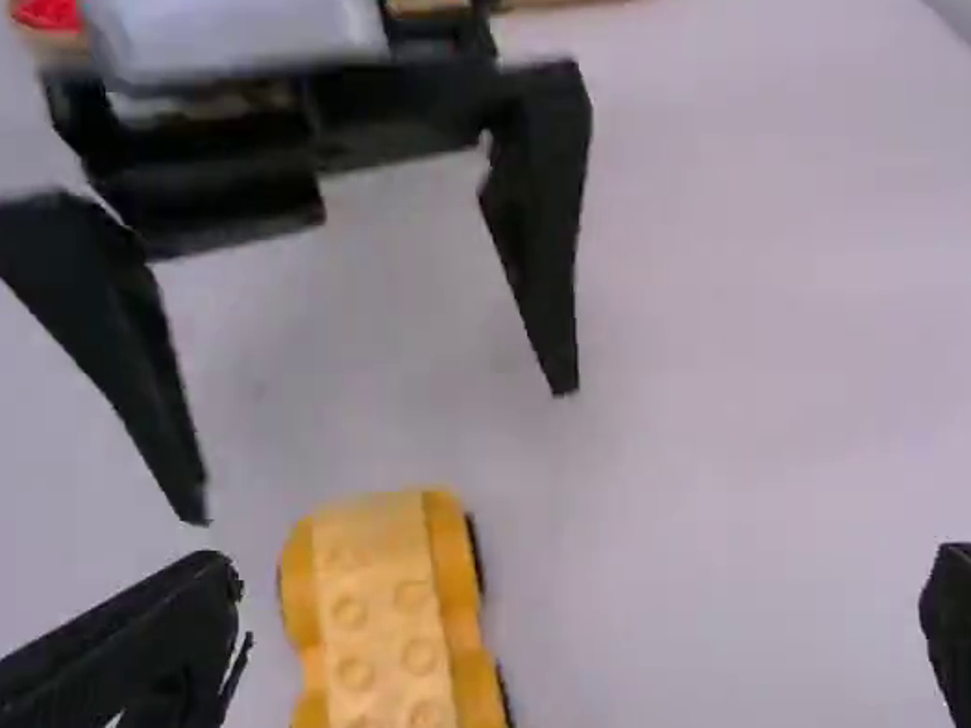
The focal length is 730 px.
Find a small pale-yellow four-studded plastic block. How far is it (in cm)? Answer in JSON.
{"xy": [380, 577], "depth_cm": 20.3}
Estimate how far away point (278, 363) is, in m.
0.287
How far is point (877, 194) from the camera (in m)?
0.371
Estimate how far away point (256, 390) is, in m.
0.279
